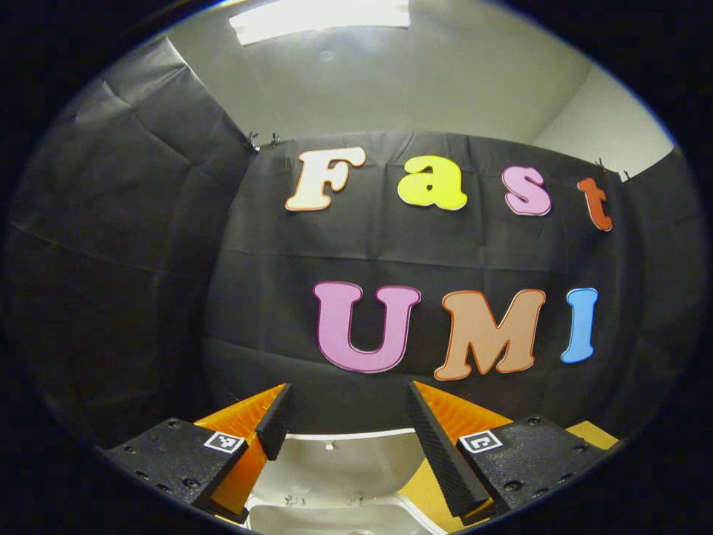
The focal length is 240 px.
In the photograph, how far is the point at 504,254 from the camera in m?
0.60

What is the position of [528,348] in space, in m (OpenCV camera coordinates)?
(0.516, 0.275, 0.527)

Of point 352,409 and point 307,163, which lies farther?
point 307,163

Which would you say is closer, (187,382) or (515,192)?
(187,382)

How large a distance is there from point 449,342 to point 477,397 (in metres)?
0.24

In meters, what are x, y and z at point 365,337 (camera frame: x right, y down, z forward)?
(0.026, 0.235, 0.663)

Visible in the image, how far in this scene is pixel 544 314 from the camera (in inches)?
20.93

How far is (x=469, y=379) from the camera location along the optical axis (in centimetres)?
56.8

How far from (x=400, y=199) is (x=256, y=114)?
175.0cm

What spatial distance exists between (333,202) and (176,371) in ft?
2.64

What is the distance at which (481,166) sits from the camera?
66.8 centimetres

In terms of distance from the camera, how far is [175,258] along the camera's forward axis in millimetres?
516

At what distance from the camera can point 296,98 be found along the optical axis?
135.3cm

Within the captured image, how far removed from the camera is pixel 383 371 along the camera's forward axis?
0.62 metres

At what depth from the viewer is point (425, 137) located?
75.0 centimetres

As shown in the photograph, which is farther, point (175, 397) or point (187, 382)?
point (187, 382)

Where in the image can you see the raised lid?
(339, 456)

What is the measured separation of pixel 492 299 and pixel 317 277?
53.2cm
